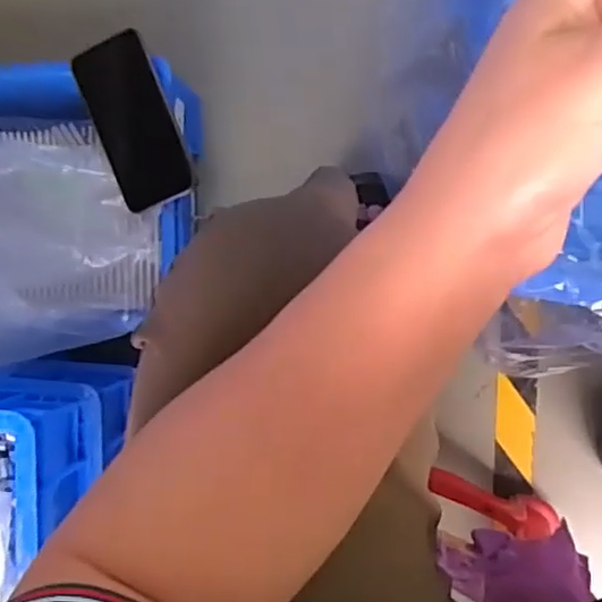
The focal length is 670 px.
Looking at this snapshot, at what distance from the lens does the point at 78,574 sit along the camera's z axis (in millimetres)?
262

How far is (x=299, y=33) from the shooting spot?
3.436ft

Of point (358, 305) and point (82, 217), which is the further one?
point (82, 217)

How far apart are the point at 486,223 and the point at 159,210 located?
502 millimetres

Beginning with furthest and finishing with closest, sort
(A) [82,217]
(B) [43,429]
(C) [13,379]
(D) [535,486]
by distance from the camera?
1. (D) [535,486]
2. (A) [82,217]
3. (C) [13,379]
4. (B) [43,429]

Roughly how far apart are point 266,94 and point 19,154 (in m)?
0.483

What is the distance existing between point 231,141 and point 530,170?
2.798ft

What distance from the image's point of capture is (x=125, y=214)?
66.6 cm

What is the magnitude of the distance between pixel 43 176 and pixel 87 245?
75mm

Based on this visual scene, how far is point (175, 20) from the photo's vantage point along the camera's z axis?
937 mm

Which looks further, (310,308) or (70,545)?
(70,545)

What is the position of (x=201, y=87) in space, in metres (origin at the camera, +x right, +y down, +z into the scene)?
(-0.144, -0.309, 0.987)

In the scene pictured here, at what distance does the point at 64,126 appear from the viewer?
27.66 inches

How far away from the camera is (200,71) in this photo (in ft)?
3.219

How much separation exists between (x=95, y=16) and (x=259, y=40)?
0.252 meters

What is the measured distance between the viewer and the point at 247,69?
40.06 inches

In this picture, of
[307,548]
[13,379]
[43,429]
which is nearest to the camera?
[307,548]

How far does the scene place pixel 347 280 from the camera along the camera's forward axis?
226 mm

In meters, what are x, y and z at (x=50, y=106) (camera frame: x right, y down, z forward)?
(-0.305, -0.237, 0.832)

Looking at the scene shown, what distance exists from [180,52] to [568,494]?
2.494ft

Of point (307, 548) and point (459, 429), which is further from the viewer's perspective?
point (459, 429)

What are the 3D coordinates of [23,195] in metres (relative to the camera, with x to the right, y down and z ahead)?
(-0.263, -0.100, 0.647)

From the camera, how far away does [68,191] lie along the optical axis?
651mm
